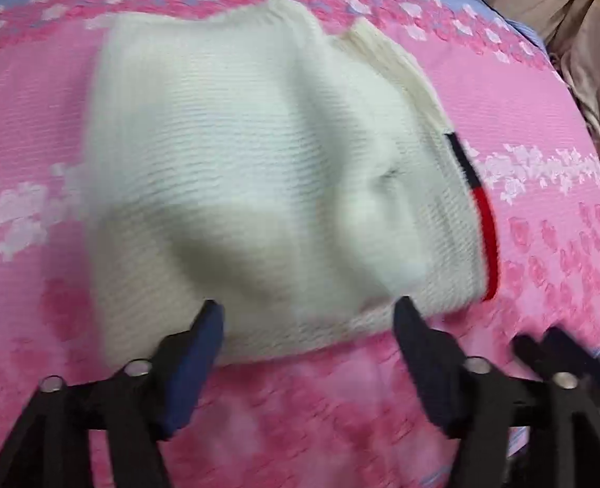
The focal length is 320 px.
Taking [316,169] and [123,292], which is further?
[316,169]

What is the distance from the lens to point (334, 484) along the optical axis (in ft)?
0.575

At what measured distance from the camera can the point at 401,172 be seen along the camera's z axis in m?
0.214

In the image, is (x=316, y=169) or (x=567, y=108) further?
(x=567, y=108)

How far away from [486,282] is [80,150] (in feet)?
1.070

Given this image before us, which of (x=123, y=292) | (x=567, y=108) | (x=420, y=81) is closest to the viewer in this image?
(x=123, y=292)

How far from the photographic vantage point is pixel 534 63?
42.8 centimetres

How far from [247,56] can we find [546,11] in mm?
733

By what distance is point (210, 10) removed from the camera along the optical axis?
276mm

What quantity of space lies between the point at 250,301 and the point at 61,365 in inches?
5.68

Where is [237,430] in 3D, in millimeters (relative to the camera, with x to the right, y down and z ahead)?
(-39, 119, 179)

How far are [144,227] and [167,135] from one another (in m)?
0.044

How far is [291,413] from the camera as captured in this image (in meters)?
0.190

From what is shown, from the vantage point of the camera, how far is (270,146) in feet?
0.509

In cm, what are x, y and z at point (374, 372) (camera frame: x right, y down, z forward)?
(5.1, 9.0, 21.1)

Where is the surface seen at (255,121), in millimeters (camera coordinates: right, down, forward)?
(-23, -62, 156)

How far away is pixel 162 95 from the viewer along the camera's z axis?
0.143m

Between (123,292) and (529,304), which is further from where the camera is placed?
(529,304)

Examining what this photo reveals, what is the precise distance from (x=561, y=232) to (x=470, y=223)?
0.751ft

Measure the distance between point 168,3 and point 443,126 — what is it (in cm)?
31.8

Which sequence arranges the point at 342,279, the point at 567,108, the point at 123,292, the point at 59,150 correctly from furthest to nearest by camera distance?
1. the point at 567,108
2. the point at 59,150
3. the point at 342,279
4. the point at 123,292

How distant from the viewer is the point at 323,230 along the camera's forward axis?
6.16 inches

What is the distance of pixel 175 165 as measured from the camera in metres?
0.133
